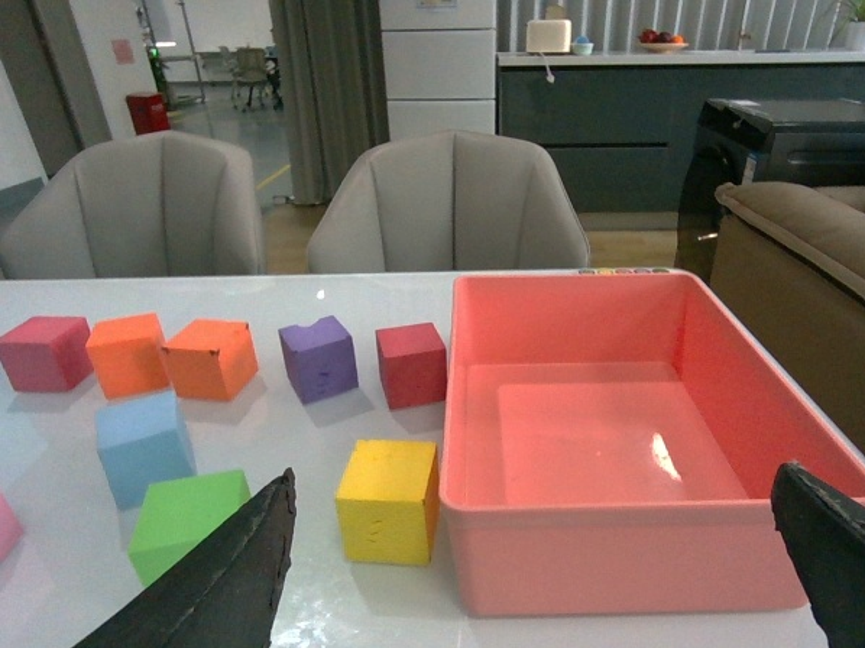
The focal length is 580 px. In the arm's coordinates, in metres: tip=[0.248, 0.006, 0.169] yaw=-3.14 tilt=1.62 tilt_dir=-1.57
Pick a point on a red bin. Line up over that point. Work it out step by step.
Red bin: pixel (637, 572)
Where the gripper would land: below the image
Gap right in the image ~ 0.088 m
Gap up in the image ~ 0.164 m
Image right, in the arm's axes = (cos(yaw), sin(yaw)) = (cos(-3.14), sin(-3.14)) = (-1.000, -0.002)
Image up, in the arm's axes = (-sin(yaw), cos(yaw)) = (0.002, -1.000)
Move = gap right * image right + gap up * image up = 0.088 * (-1.000, -0.002) + 0.164 * (0.002, -1.000) = (-0.088, -0.164) m
New position = tip + move = (0.248, 0.006) + (-0.088, -0.164) = (0.160, -0.158) m
Distance to move = sqrt((-0.088)**2 + (-0.164)**2) = 0.186 m
Already lined up (within 0.02 m)? 0.186 >= 0.02, so no
